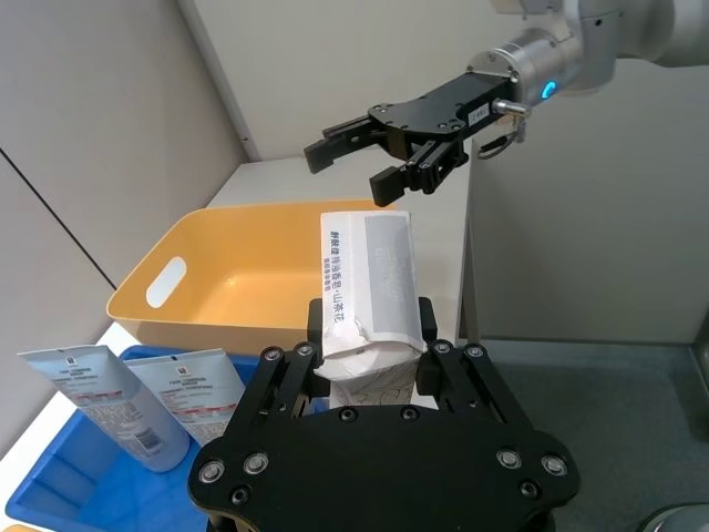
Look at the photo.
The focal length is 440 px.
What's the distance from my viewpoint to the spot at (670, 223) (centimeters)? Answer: About 80.2 cm.
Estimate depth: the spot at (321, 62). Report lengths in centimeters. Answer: About 73.3 cm.
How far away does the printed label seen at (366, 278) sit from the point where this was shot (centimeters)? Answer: About 15.8 cm.
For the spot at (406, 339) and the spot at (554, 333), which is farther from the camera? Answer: The spot at (554, 333).
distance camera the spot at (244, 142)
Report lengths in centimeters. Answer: About 87.3 cm.
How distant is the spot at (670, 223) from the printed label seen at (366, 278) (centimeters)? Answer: About 87.5 cm.
